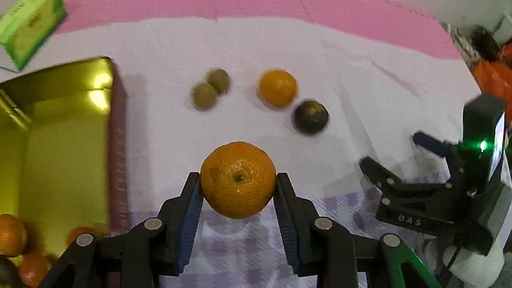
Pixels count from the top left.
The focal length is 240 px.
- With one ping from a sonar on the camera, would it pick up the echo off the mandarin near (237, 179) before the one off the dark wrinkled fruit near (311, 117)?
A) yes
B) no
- A
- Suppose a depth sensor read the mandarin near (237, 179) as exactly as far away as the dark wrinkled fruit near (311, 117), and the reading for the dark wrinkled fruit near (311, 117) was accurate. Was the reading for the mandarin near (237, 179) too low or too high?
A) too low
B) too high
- B
